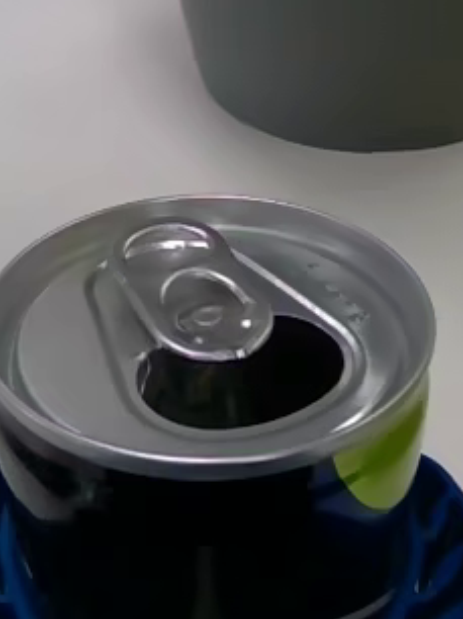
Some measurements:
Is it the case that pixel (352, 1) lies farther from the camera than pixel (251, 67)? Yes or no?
No

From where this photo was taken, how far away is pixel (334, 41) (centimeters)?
~25.7 cm

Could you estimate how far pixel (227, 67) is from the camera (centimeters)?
~29.5 cm

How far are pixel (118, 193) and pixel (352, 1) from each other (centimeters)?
~10.9 cm

